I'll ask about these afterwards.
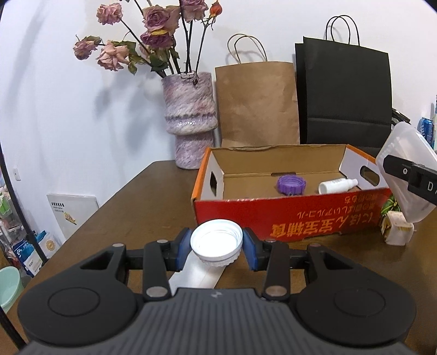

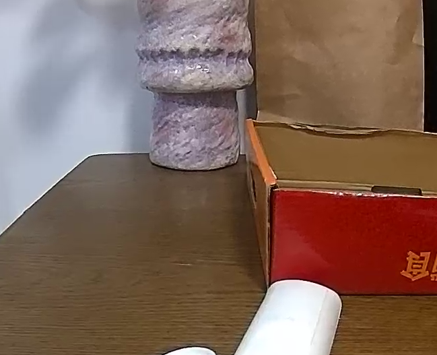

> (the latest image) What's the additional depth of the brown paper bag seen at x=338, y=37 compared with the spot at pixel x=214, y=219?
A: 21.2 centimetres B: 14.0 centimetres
B
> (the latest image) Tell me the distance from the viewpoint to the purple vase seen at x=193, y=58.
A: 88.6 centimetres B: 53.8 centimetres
B
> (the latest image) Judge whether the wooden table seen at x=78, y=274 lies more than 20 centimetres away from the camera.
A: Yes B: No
A
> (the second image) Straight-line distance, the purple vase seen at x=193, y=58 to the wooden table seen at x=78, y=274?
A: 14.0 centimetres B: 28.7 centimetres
B
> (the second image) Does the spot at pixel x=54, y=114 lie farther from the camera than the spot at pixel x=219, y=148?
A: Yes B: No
A
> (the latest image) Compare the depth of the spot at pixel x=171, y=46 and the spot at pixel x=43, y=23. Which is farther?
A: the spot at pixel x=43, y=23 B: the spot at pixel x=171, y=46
A
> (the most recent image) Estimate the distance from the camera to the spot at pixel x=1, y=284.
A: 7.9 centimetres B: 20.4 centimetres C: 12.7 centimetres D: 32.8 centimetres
D
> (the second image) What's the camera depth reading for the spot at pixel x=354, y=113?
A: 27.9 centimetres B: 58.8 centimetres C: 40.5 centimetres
B
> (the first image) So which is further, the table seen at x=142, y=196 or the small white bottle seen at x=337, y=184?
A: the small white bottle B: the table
B
